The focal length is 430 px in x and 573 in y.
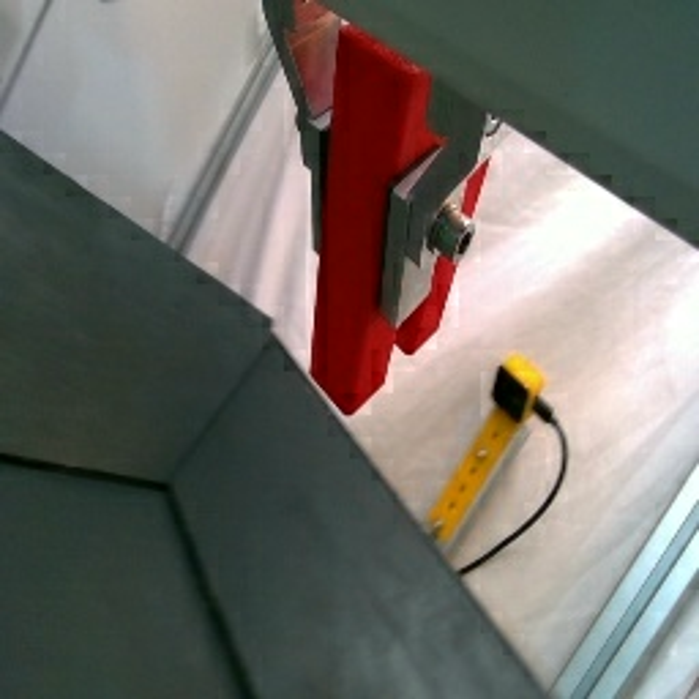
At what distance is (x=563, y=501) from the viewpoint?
1.549 feet

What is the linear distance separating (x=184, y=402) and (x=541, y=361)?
0.431 metres

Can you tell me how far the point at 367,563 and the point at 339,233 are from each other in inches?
13.68

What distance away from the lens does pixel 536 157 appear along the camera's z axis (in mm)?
604

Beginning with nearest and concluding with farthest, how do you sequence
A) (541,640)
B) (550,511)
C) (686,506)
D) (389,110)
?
(389,110)
(686,506)
(541,640)
(550,511)

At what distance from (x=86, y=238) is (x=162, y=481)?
0.674ft

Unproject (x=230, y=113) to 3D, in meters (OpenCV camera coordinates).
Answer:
(-0.254, -0.413, 0.978)

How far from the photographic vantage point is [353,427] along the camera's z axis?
61.8 cm

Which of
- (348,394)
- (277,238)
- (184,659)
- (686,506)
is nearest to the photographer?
(348,394)

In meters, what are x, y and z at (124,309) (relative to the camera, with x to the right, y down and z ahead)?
(-0.229, -0.034, 0.448)

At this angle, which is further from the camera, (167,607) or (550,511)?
(550,511)

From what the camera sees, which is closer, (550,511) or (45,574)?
(45,574)

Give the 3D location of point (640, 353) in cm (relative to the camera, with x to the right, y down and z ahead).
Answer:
(33.3, 0.1, 47.1)

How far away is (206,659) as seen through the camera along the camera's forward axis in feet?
1.170

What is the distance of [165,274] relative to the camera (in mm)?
494

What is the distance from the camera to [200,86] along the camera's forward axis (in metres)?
0.935

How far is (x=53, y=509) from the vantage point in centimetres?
35.6

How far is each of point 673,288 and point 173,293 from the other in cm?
56.6

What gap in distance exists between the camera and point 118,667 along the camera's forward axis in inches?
11.85

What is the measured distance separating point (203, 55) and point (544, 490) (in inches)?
35.80

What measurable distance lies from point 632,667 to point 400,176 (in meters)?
0.431

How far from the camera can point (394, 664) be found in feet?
1.209

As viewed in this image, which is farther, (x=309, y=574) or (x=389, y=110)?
(x=309, y=574)
